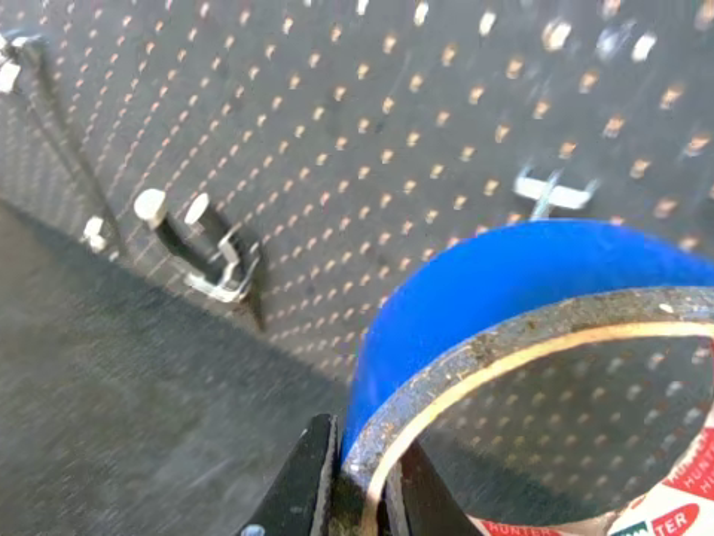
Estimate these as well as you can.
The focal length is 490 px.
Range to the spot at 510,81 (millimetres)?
184 mm
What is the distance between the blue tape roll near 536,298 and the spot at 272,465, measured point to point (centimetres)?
33.4 cm
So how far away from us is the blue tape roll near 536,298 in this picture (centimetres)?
6.9 cm
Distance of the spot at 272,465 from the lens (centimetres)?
35.8 cm
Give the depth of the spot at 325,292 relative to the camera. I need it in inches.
13.2 in
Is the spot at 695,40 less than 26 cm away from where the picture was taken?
yes
